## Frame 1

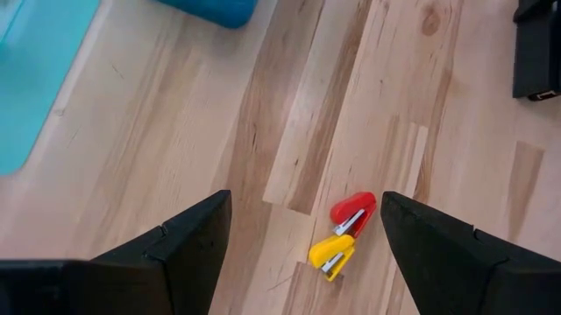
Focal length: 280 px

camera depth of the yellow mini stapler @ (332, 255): 231 mm
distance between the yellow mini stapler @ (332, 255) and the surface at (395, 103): 155 mm
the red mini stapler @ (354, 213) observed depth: 240 mm
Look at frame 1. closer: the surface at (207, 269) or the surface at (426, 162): the surface at (207, 269)
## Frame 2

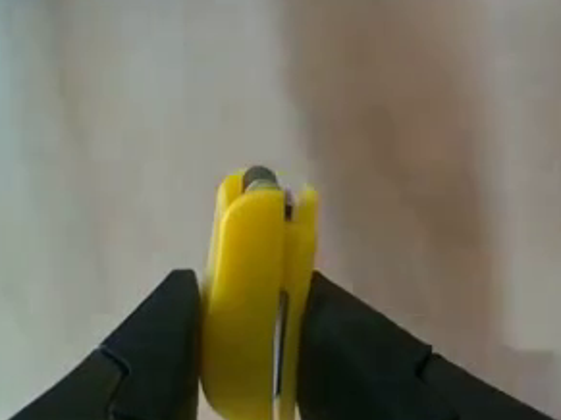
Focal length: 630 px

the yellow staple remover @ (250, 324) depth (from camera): 92 mm
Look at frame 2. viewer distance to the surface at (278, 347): 95 mm
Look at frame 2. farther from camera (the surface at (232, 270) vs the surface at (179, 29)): the surface at (179, 29)
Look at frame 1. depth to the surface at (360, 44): 276 mm
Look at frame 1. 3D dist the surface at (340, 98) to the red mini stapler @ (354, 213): 106 mm
